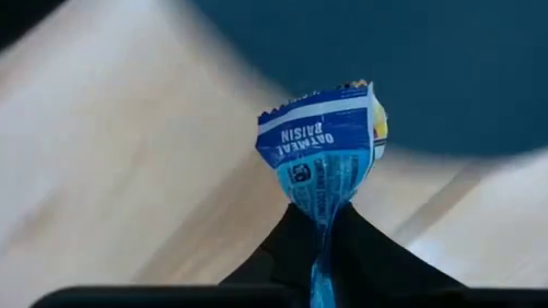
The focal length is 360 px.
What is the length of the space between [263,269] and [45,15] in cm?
13.5

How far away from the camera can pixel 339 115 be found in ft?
0.271

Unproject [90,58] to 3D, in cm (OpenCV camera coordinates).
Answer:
(-7.4, -3.8, 14.5)

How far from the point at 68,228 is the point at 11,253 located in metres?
0.029

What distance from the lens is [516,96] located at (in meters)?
0.170

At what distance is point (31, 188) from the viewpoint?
15.9 centimetres

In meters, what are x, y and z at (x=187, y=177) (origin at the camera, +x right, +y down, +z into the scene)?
(-0.040, 0.011, 0.165)

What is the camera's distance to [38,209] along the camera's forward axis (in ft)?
0.532

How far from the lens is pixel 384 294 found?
0.056 meters

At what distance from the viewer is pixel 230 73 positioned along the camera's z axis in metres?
0.153

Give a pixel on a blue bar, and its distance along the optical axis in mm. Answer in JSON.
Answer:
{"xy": [323, 146], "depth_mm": 84}

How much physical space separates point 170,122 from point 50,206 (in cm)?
6.7

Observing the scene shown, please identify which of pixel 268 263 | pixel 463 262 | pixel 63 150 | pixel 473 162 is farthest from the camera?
pixel 463 262

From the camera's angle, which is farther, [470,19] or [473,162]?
[473,162]

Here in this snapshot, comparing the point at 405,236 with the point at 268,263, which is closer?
the point at 268,263

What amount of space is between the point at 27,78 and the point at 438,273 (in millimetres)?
161

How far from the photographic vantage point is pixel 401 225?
0.187 m

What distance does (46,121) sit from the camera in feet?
0.495
